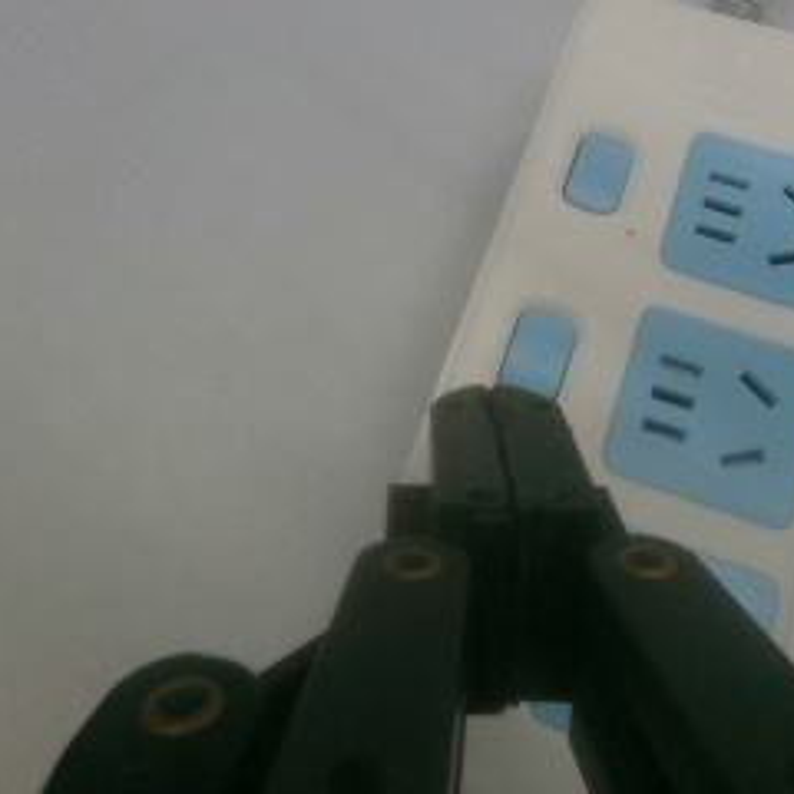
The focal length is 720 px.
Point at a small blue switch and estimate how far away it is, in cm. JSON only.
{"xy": [603, 157], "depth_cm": 14.6}
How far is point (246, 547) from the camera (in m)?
0.150
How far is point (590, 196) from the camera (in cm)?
14.3
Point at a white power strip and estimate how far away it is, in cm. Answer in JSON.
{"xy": [663, 306], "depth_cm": 13.5}
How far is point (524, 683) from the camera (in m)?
0.079
